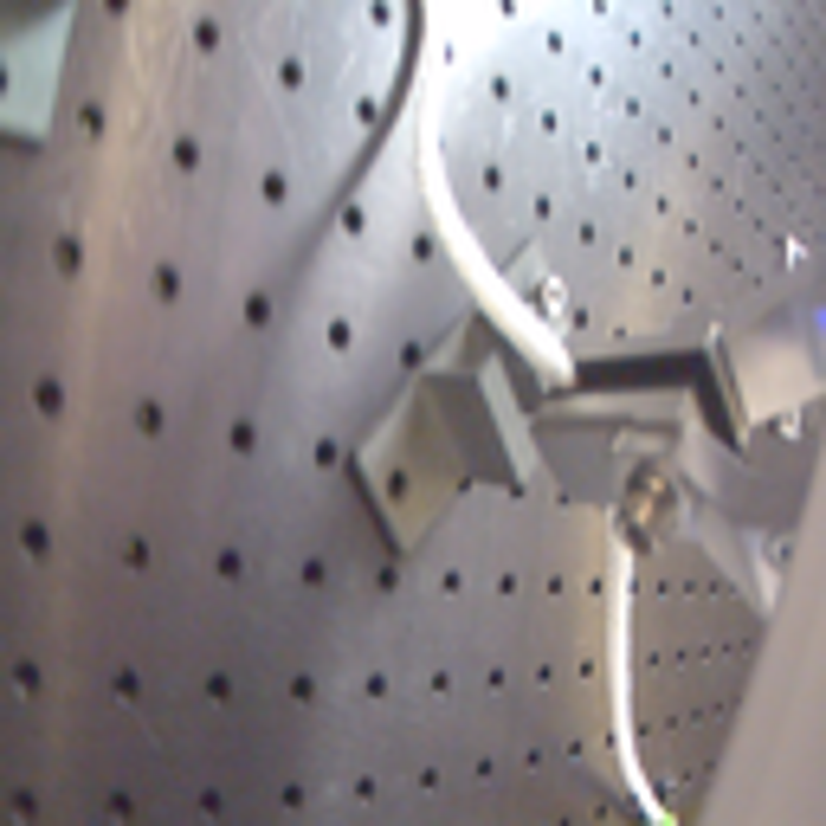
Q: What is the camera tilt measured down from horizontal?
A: About 54°
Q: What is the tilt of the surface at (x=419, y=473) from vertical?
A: About 90°
